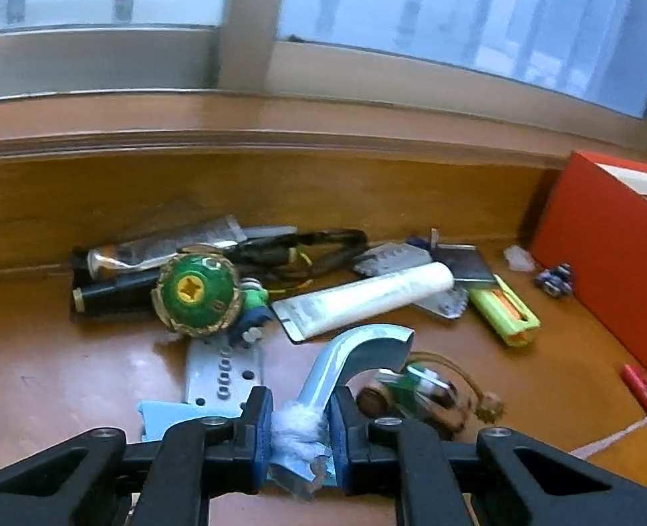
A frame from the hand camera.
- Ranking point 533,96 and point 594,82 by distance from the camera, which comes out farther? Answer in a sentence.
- Comparing point 594,82 and point 533,96, the more distant object is point 594,82.
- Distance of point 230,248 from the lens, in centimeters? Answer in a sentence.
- The distance from the camera to point 230,248 is 31.8cm.
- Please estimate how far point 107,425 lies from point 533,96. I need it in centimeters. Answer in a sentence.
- Between point 107,425 and point 533,96, the distance is 56.9cm.
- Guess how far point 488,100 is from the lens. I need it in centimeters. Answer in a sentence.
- The camera sees point 488,100 at a depth of 52.7cm.
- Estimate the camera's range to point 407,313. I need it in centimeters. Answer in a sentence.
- Relative to the camera, point 407,313 sits at a depth of 36.2cm.
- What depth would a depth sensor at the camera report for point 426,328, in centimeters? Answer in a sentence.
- Seen from the camera, point 426,328 lies at a depth of 35.4cm.
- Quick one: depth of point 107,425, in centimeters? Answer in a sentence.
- From where the picture was taken, point 107,425 is about 23.1cm away.
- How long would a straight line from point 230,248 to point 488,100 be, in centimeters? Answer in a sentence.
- Going straight from point 230,248 to point 488,100 covers 36.9cm.
